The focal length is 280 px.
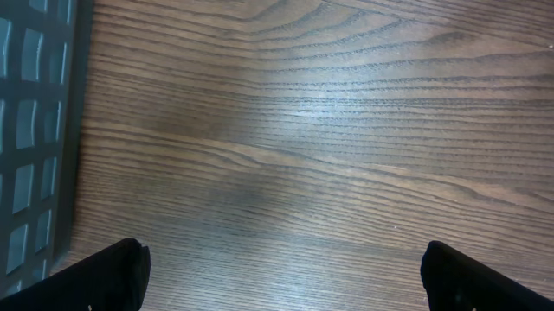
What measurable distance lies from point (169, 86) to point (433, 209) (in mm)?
251

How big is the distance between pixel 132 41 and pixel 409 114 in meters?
0.231

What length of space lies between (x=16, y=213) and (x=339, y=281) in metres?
0.241

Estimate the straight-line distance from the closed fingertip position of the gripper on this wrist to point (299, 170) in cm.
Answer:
14.8

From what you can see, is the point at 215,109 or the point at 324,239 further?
the point at 324,239

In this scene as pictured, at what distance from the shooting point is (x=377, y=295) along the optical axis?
0.262 metres

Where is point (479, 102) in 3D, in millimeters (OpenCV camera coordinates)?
(173, -46, 239)

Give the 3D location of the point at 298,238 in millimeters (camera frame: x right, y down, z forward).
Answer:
(18, 73, 249)

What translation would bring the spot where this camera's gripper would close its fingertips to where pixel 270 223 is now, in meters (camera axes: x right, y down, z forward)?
(-0.005, 0.025, 0.151)

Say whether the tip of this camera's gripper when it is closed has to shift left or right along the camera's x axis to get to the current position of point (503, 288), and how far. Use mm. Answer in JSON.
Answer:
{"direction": "right", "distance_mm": 52}

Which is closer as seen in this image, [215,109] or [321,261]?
[215,109]

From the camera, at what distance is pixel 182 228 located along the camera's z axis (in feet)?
0.795

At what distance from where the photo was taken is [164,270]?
0.248m

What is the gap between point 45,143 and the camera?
0.168 metres

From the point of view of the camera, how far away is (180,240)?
0.244 metres

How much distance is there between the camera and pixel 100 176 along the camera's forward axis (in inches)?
9.11

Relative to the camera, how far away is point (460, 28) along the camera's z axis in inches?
8.99

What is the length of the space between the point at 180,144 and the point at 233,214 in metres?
0.074

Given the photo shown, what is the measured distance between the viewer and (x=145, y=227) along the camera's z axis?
0.240m

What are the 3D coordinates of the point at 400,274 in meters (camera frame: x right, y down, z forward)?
(0.115, 0.110, 0.260)

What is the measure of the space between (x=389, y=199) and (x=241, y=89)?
0.159 metres

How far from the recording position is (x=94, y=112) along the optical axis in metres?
0.223

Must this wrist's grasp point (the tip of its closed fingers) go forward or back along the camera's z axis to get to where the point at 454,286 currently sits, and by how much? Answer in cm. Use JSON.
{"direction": "back", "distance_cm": 1.7}

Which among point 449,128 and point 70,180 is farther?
point 449,128

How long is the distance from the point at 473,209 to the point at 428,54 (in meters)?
0.145
